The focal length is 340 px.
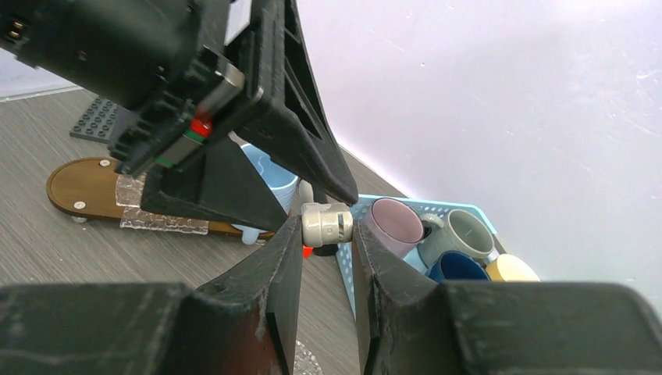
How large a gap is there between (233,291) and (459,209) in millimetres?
566

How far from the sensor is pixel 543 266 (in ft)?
2.125

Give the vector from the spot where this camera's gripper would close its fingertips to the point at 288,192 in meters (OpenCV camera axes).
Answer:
(-0.055, -0.012, 0.292)

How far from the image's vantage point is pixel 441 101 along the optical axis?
63.2 cm

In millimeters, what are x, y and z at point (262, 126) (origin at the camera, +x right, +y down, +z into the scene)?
(-26, -23, 125)

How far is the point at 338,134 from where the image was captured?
0.775 m

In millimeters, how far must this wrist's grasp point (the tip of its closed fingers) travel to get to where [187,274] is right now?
334

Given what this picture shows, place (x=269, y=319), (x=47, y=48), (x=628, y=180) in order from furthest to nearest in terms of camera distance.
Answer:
(x=628, y=180)
(x=47, y=48)
(x=269, y=319)

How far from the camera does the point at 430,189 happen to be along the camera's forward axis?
709mm

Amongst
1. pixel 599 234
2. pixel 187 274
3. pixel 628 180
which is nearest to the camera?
pixel 187 274

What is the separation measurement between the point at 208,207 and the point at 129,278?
11.62 inches

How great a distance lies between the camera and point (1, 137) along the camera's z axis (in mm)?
454

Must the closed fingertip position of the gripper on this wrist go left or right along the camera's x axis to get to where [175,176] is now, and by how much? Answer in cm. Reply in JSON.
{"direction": "left", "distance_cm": 7.4}

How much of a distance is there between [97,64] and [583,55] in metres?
0.620

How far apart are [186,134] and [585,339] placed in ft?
0.420

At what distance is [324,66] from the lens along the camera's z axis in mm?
728

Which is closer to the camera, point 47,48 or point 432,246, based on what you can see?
point 47,48

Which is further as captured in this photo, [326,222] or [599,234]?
[599,234]

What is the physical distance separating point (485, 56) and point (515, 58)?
46mm

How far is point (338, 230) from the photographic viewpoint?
137 millimetres

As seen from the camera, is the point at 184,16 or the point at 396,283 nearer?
the point at 396,283

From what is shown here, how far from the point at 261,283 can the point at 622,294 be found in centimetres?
6.5

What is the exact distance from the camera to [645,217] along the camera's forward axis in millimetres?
538

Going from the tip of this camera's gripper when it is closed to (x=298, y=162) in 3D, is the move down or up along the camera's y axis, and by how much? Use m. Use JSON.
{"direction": "up", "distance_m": 0.028}

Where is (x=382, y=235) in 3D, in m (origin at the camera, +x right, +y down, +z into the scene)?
(0.070, 0.066, 0.476)

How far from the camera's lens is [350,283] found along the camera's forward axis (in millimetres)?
471

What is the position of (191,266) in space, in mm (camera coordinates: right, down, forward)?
(-180, 98, 428)
